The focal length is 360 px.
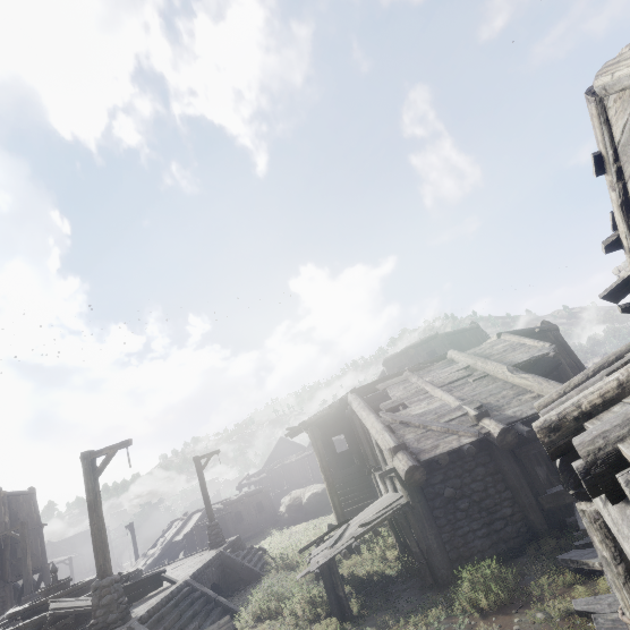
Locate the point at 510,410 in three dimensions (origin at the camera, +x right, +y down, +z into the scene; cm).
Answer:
(537, 268, 1006)

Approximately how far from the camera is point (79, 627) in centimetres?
1110

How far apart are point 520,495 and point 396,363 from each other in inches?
698

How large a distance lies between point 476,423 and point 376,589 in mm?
5257

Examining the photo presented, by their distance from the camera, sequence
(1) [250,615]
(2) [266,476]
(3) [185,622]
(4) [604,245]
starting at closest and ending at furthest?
(4) [604,245], (3) [185,622], (1) [250,615], (2) [266,476]

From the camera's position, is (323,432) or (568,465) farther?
(323,432)

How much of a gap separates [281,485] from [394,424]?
1387 inches

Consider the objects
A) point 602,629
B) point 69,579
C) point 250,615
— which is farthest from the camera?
point 69,579

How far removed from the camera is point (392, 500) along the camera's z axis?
1054 cm

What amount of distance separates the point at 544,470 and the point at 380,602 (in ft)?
22.6

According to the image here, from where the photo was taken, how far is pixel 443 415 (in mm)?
10975

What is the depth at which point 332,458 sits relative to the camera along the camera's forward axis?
18.6 metres

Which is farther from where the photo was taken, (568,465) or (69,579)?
(69,579)

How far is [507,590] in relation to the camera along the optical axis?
6.69 m

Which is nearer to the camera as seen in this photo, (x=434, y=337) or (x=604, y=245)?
(x=604, y=245)

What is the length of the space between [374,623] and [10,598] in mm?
28873

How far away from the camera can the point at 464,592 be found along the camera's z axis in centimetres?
729

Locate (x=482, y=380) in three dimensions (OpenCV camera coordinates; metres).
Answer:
(5.71, 2.29, 12.54)

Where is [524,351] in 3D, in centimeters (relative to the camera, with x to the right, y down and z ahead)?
(778, 143, 1374)

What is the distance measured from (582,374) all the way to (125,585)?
14.8 meters

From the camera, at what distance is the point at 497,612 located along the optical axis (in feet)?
21.3

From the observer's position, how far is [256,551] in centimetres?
1859

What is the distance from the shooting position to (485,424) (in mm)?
9719
